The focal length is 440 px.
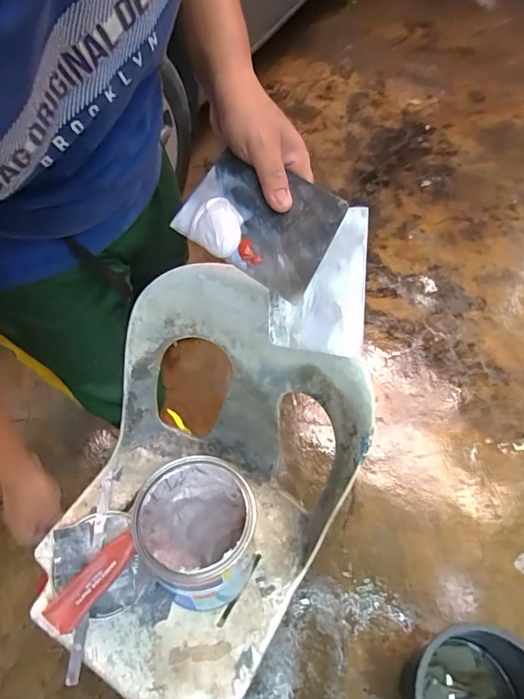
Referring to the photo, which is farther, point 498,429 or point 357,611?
point 498,429

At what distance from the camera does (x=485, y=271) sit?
5.333 feet

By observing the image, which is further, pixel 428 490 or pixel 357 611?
pixel 428 490

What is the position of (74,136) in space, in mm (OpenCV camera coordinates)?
(-137, -156, 320)

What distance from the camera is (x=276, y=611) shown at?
674mm

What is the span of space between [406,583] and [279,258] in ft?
3.28

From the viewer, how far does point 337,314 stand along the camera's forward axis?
1.401 ft

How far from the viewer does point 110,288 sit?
1.997 feet

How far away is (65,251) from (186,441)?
43.0 centimetres

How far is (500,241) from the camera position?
5.508ft

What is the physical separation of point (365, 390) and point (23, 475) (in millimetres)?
450

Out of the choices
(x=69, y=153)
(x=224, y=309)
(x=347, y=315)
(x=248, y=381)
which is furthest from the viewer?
(x=248, y=381)

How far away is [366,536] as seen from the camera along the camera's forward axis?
44.45 inches

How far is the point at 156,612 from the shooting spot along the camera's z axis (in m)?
0.69

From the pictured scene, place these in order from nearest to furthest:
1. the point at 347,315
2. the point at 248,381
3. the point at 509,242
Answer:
1. the point at 347,315
2. the point at 248,381
3. the point at 509,242

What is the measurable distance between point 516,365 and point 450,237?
0.59 metres

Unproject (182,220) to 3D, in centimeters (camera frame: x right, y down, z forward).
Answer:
(-7.2, -11.8, 40.0)

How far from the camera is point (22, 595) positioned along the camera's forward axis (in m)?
1.04

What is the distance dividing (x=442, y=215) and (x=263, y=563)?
1567 mm

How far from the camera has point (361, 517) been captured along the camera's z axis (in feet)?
3.80

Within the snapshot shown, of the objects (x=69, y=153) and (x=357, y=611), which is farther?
(x=357, y=611)

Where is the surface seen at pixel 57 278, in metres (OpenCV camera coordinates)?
(-0.256, -0.089, 0.547)

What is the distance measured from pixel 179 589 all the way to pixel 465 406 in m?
1.05
